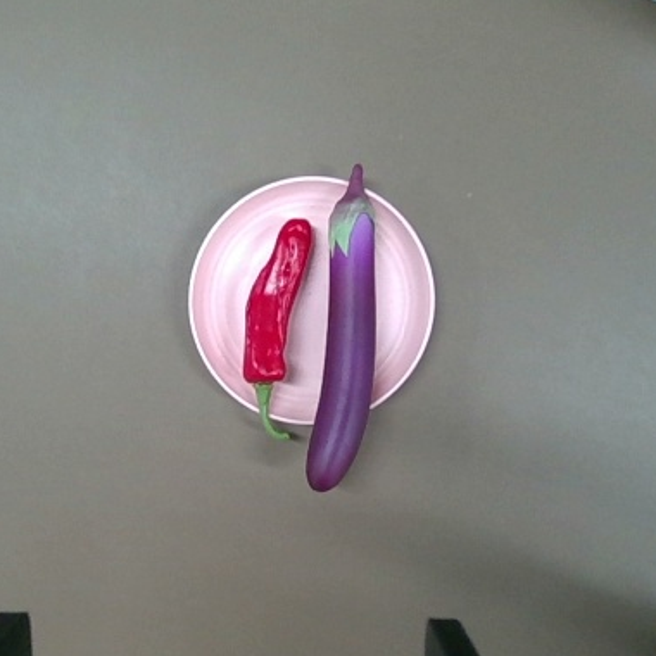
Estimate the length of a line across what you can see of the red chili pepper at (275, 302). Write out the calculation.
Actual size ~ 15.6 cm
Endpoints: (262, 417), (285, 224)
Size in the image = sqrt((285 - 262)**2 + (417 - 224)**2) = 194 px
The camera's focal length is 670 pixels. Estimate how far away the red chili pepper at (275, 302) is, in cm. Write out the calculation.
Distance from the camera = focal length * actual size / size in the image = 670 * 15.6 / 194 = 53.9 cm
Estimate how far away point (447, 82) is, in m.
0.541
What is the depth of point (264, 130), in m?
0.549
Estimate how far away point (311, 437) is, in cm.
58.0
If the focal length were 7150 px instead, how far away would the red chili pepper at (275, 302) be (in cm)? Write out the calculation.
Distance from the camera = focal length * actual size / size in the image = 7150 * 15.6 / 194 = 574.9 cm
